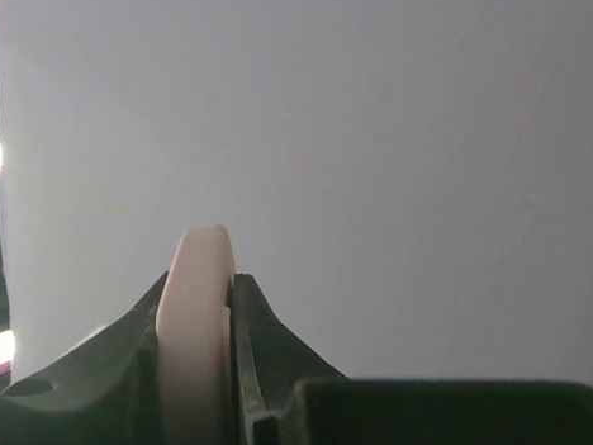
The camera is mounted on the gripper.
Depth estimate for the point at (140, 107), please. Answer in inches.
Roughly 30.1 inches
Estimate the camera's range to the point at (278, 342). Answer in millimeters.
Roughly 93 millimeters
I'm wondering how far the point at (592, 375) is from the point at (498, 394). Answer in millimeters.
Roughly 746 millimeters
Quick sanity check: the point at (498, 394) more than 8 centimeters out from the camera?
No
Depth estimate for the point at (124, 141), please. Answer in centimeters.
Roughly 77.7 centimeters
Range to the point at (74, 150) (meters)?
Roughly 0.800 meters
